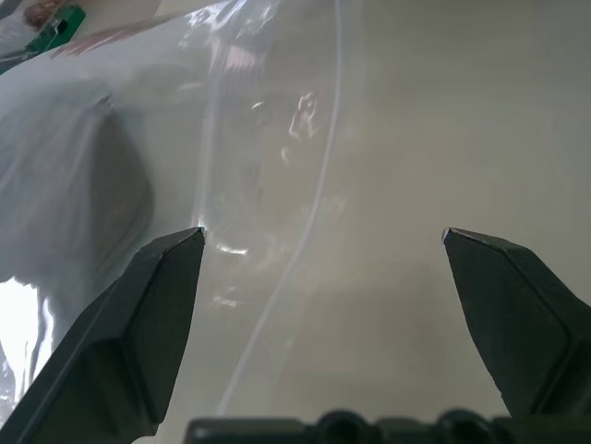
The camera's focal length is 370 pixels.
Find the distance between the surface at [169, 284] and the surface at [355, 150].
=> approx. 115 mm
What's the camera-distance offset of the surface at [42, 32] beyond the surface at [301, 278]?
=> approx. 247 mm
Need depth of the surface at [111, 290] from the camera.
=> approx. 67 mm
